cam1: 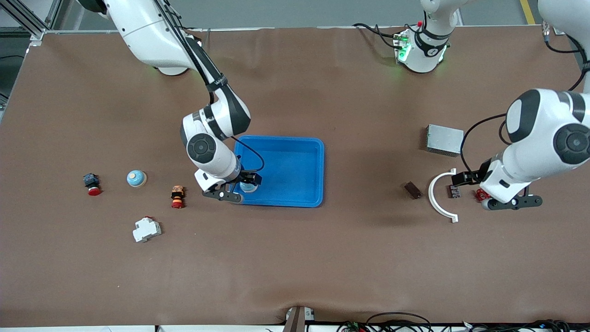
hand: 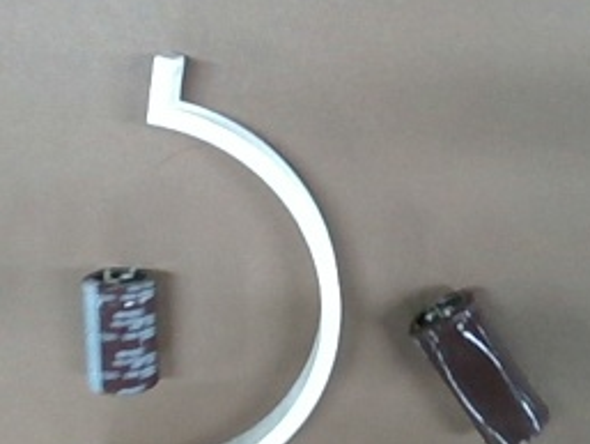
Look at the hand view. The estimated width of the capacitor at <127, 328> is 1.2 inches.
